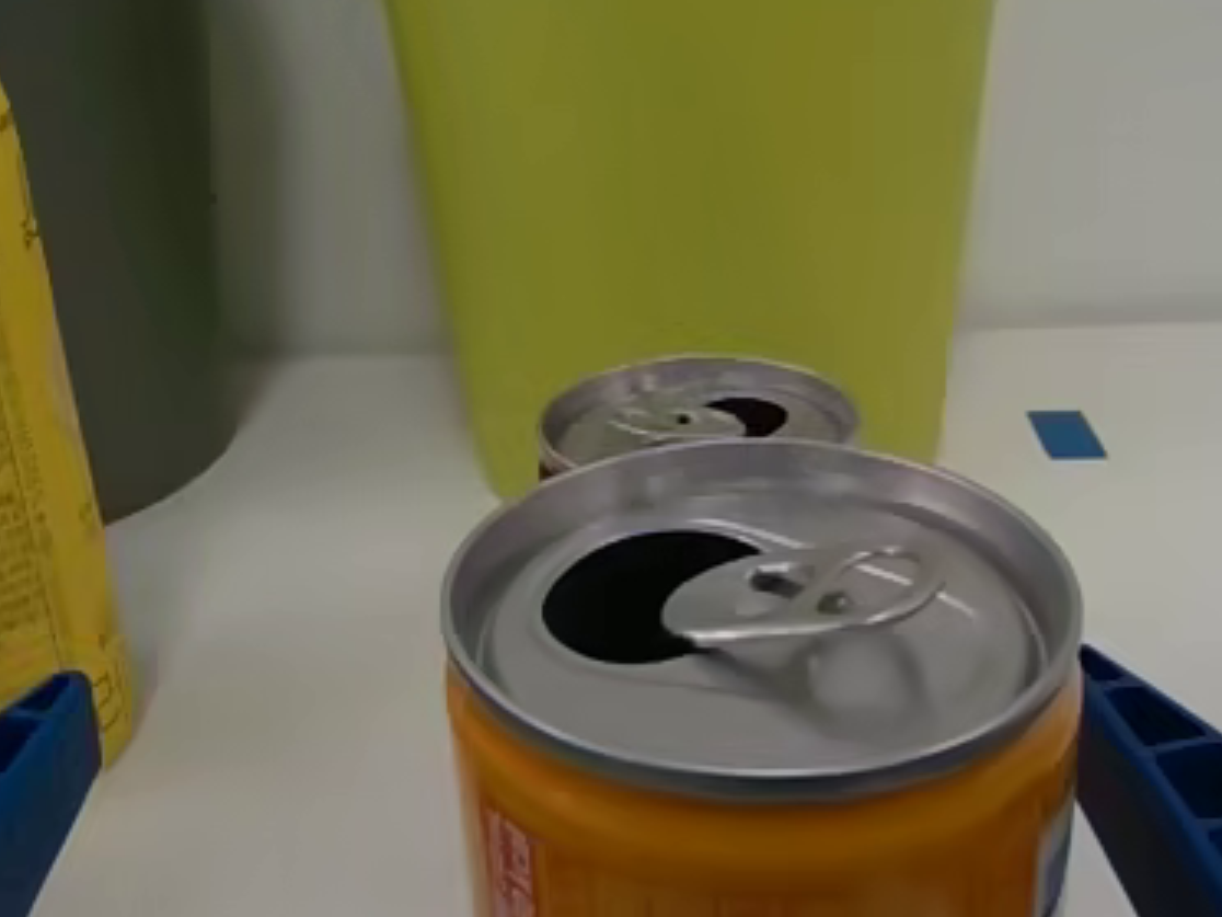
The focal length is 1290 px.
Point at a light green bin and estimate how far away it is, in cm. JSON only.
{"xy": [652, 14], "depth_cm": 31.6}
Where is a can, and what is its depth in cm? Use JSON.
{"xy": [767, 839], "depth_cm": 8.6}
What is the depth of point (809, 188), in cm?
34.0
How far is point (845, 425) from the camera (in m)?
0.206
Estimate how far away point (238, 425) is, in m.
0.487
